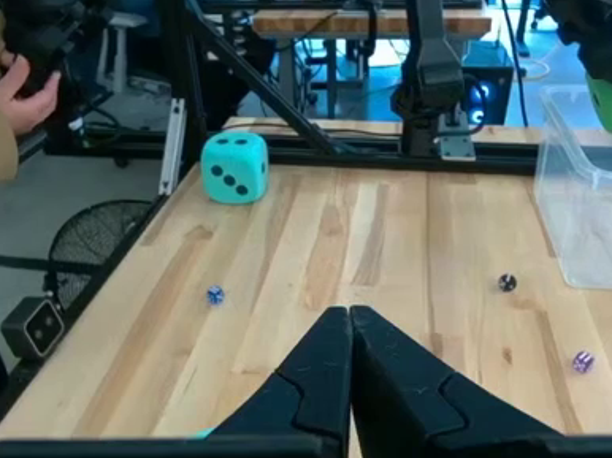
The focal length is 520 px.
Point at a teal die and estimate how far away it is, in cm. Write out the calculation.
Location: (235, 152)
Edges: (234, 132), (234, 203)
Apparent size = 203 - 132 = 71 px
Actual size ≈ 10.0 cm
Depth = focal length * actual size / apparent size = 520 * 10.0 / 71 = 73.2 cm
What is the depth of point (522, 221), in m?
0.674
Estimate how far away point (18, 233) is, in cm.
219.3
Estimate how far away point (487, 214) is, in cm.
69.2
